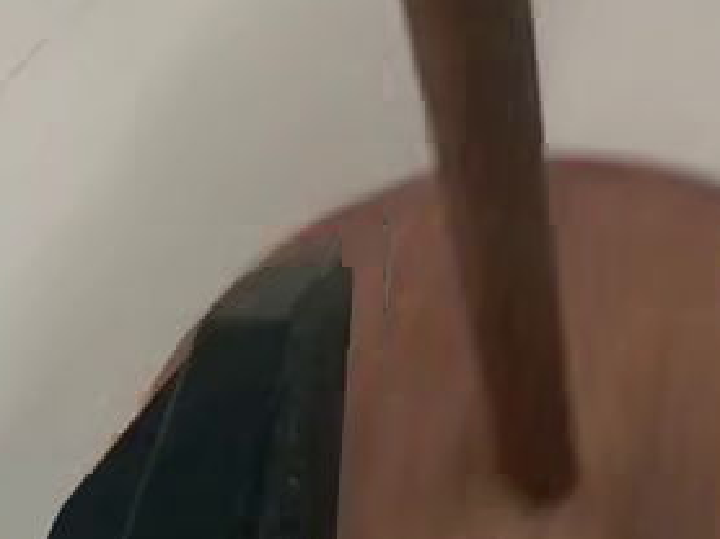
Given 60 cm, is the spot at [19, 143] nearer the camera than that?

yes

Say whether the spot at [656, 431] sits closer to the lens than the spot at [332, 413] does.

no

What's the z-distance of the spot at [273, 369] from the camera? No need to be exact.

about 7 cm

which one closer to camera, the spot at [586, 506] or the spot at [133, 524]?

the spot at [133, 524]

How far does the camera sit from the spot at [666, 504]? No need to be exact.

about 16 cm

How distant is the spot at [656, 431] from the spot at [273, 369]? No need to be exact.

about 11 cm

